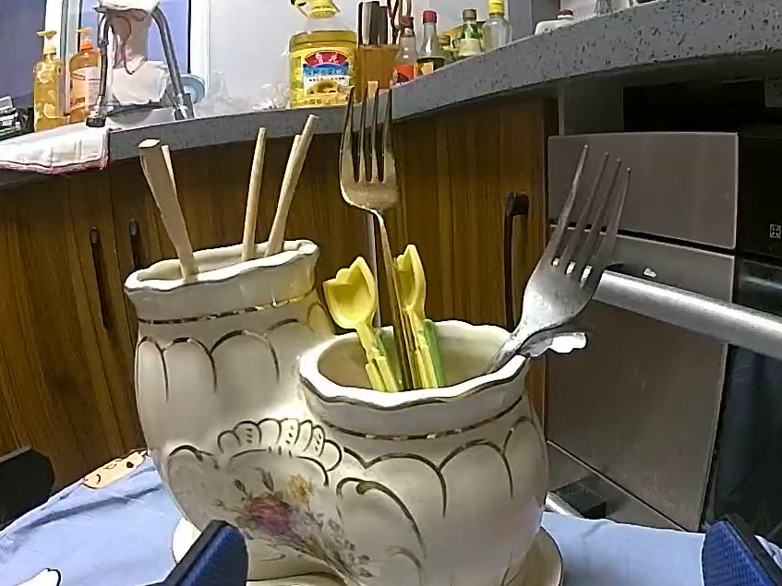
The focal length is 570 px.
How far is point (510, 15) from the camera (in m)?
1.171
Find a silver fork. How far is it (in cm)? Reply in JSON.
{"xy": [576, 254], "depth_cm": 19.2}
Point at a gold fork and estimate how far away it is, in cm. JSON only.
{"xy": [366, 174], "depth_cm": 24.5}
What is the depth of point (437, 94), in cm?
55.4
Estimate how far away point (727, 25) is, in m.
0.247
